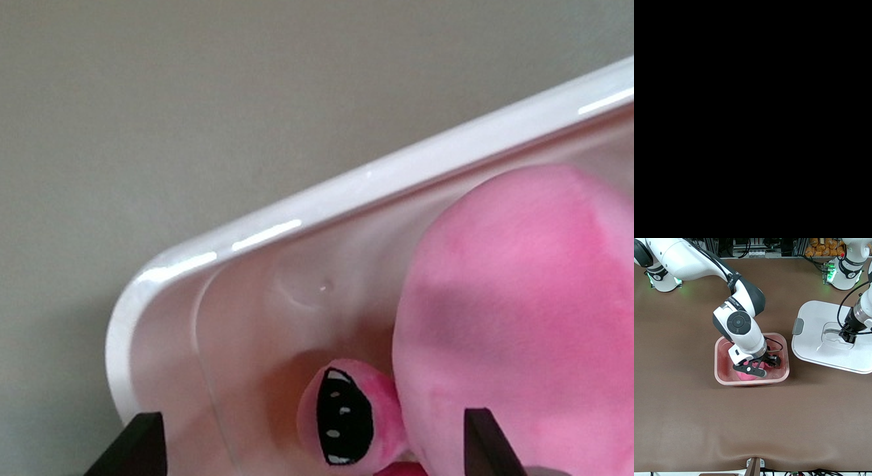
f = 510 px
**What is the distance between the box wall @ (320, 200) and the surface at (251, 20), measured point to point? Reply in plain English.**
Roughly 19.0 centimeters in a straight line.

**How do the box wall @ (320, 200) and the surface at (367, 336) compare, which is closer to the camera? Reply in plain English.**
Looks like the box wall @ (320, 200).

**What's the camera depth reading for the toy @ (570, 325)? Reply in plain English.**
It's 17.8 centimeters away.

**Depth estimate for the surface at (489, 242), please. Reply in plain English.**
It's roughly 19.5 centimeters from the lens.

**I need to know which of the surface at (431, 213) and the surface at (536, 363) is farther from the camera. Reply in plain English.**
The surface at (431, 213) is the more distant one.

